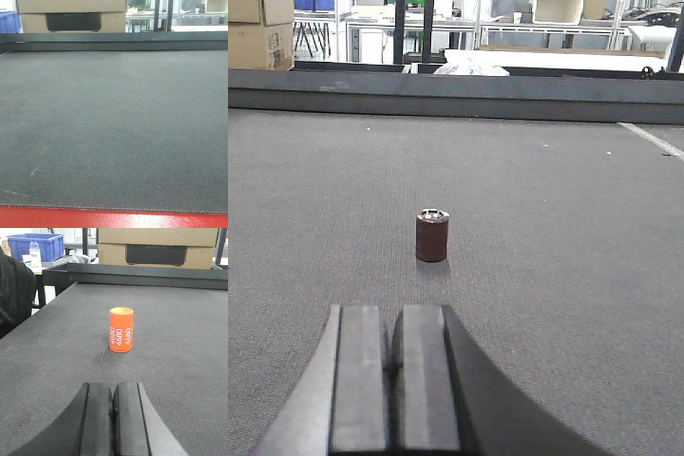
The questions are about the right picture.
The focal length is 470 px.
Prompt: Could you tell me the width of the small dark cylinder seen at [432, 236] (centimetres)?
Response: Roughly 2.8cm.

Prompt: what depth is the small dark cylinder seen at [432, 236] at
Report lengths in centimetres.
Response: Roughly 41.7cm.

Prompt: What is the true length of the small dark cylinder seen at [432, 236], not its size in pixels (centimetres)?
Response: Roughly 4.8cm.

